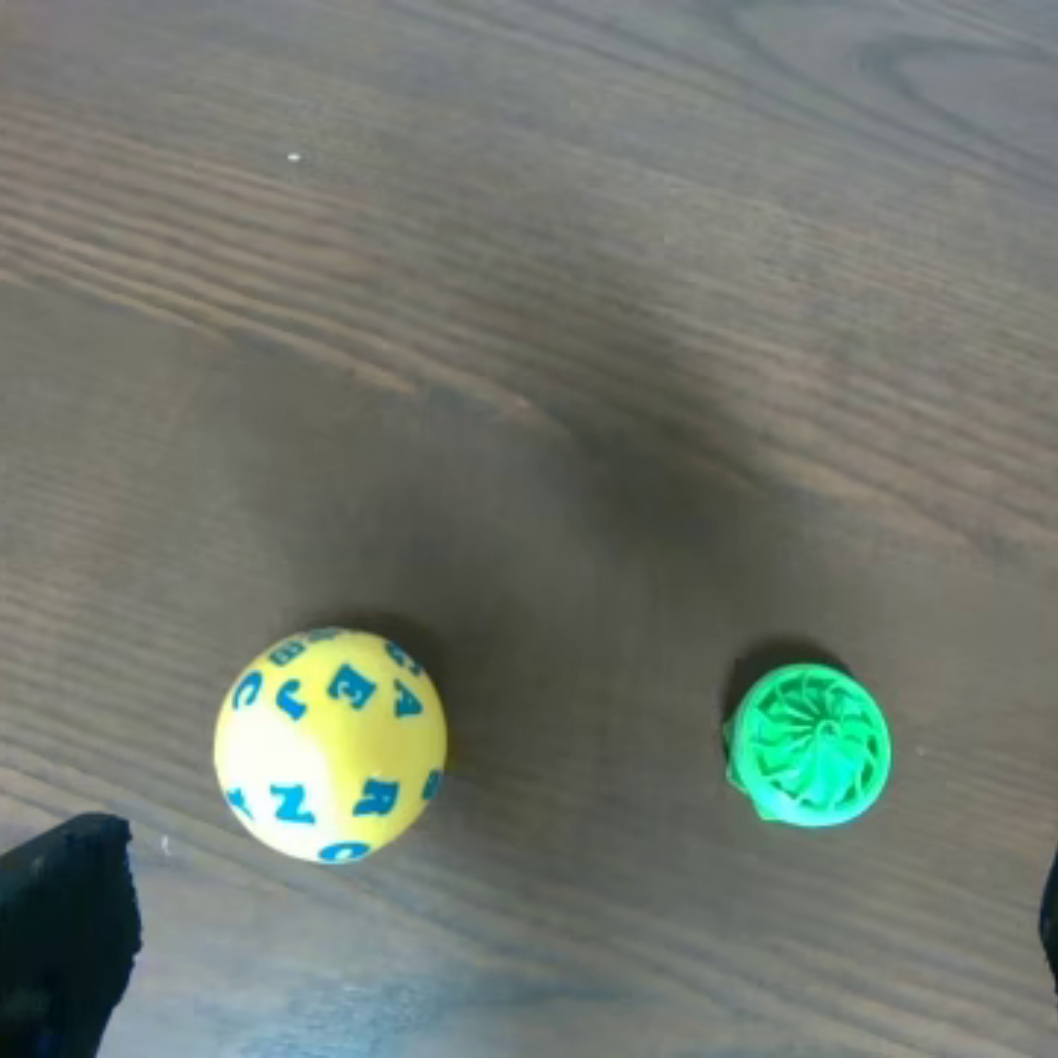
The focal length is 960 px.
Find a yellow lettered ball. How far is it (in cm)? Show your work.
Position in the image: (330, 721)
Edges: (248, 826), (413, 662)
Apparent span = √((413 − 248)² + (826 − 662)²) = 233 px
Real span ≈ 6.2 cm
Depth = focal length × real span ÷ apparent span = 960 × 6.2 ÷ 233 = 25.5 cm
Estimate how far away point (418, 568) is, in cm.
34.0
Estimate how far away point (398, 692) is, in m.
0.27
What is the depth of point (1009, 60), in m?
0.47
